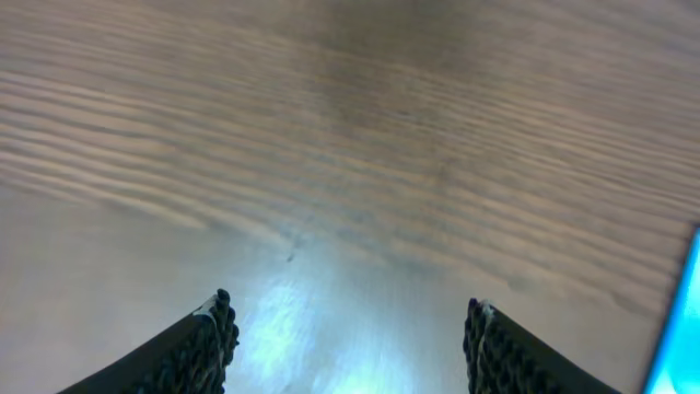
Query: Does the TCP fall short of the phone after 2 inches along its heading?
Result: Yes.
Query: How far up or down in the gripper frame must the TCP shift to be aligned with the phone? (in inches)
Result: Around 6.3 inches down, I think.
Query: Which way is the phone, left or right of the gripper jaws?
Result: Right, judging by the image.
